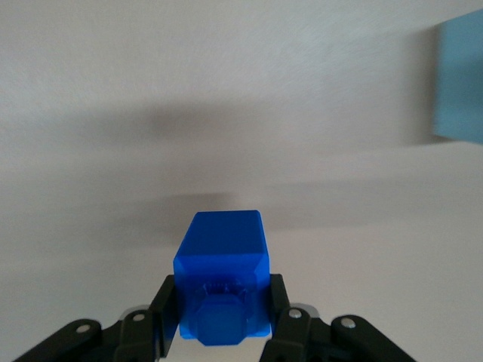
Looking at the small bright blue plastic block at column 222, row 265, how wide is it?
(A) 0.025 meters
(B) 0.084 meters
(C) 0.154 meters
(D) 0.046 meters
D
